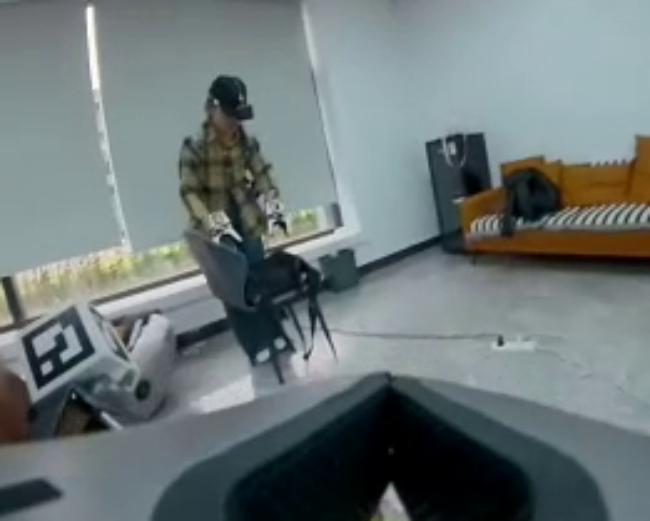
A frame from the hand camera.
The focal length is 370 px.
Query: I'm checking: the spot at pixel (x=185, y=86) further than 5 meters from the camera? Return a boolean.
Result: False
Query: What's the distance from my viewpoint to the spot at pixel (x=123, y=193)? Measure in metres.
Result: Approx. 2.62 meters
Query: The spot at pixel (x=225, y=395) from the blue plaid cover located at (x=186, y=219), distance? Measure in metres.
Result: No blue plaid cover in this image
